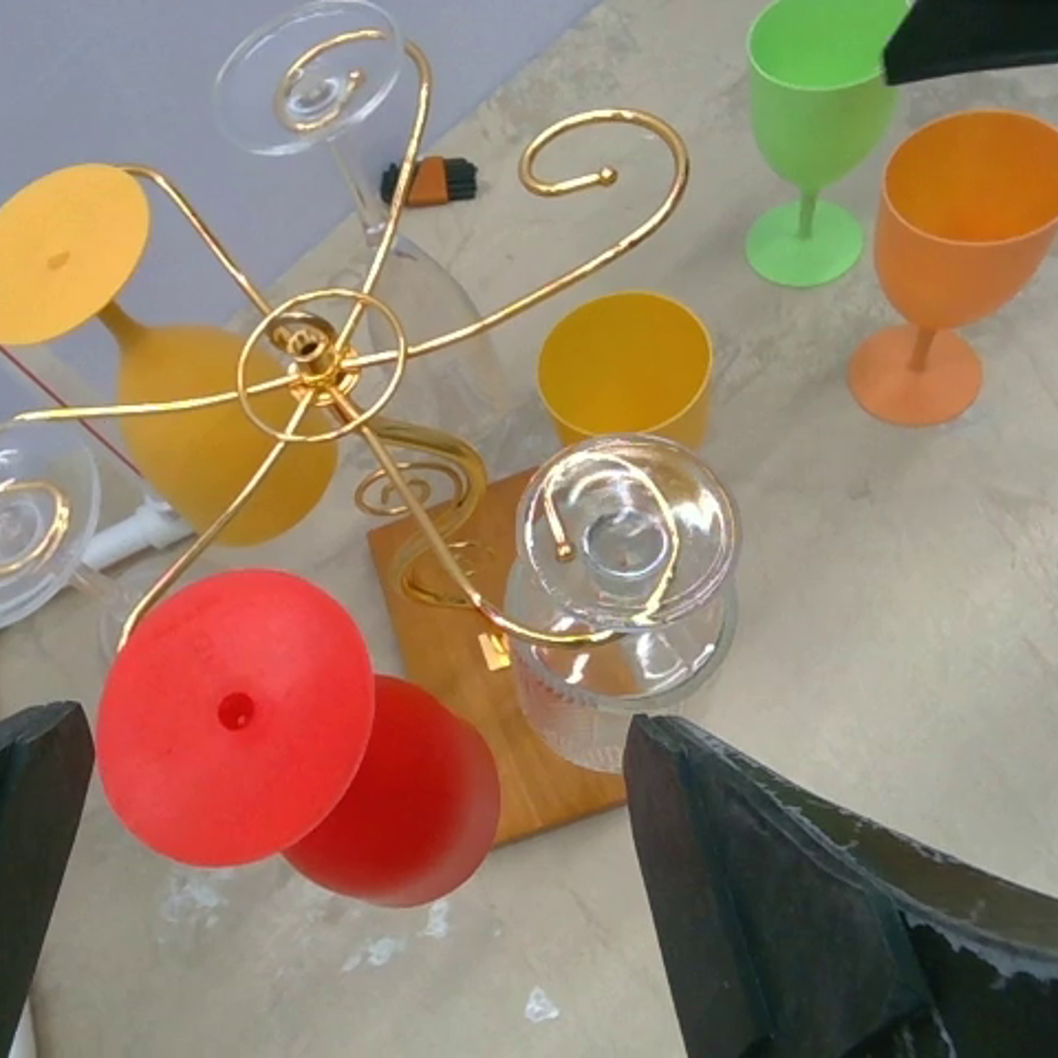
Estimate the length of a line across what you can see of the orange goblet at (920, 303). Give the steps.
Real size ≈ 18.0 cm
Opposite edges: (868, 410), (1014, 113)
Apparent size = √((1014 - 868)² + (410 - 113)²) = 331 px
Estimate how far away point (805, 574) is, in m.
0.55
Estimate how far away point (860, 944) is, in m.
0.07
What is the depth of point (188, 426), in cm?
38.6
